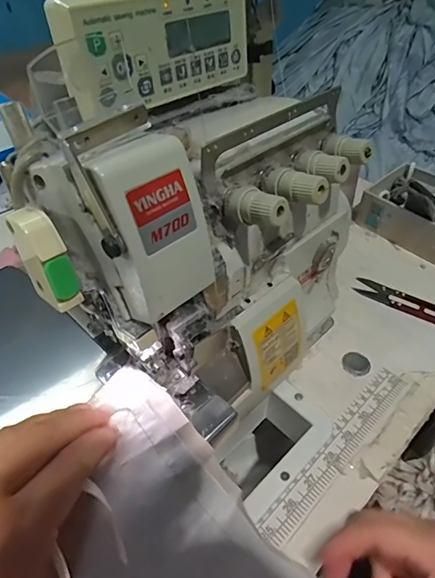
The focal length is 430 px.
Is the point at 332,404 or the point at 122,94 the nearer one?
the point at 122,94

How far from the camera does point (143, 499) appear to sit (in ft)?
0.735

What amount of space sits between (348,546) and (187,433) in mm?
140

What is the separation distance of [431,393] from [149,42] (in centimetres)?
36.4

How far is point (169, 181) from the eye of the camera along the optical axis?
203 mm

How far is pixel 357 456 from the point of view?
1.139ft

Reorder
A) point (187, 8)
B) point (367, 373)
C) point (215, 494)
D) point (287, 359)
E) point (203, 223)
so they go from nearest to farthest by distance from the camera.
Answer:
point (203, 223)
point (215, 494)
point (187, 8)
point (287, 359)
point (367, 373)

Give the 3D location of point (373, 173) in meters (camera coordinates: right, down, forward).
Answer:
(0.637, -0.471, 1.713)

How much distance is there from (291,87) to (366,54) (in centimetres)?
36.5

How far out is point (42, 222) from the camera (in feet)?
0.679

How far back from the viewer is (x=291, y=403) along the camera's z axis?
14.92 inches

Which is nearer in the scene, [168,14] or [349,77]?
[168,14]

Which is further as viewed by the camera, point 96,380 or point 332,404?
point 332,404

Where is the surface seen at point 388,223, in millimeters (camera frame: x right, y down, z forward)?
(214, -82, 525)

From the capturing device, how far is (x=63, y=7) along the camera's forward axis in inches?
9.05

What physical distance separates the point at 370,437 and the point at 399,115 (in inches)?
67.72

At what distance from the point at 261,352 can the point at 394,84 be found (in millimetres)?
1747

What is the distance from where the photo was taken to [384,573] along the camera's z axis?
0.953ft

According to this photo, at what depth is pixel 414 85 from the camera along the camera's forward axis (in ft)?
5.268

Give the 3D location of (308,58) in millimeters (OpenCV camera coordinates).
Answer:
(403, -1025, 1862)

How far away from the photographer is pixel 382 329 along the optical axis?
44.3 cm

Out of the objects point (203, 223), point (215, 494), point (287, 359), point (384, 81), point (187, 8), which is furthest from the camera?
point (384, 81)

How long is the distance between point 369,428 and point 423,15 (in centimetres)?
188.4
